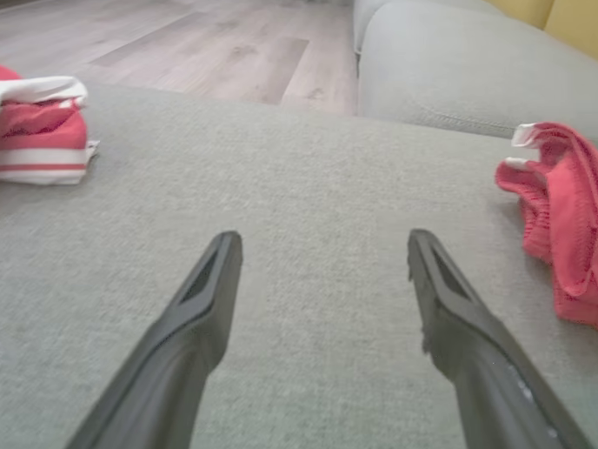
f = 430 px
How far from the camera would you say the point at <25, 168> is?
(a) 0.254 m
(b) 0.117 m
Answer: (a)
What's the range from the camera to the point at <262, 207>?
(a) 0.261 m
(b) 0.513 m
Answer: (a)
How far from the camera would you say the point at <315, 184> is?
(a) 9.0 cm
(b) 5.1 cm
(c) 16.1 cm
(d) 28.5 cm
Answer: (d)
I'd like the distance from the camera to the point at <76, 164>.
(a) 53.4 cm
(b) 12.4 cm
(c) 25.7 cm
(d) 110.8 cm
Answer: (c)
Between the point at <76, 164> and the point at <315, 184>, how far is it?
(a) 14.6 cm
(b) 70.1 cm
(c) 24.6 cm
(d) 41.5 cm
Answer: (a)
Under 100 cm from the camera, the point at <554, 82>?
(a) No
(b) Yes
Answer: (b)
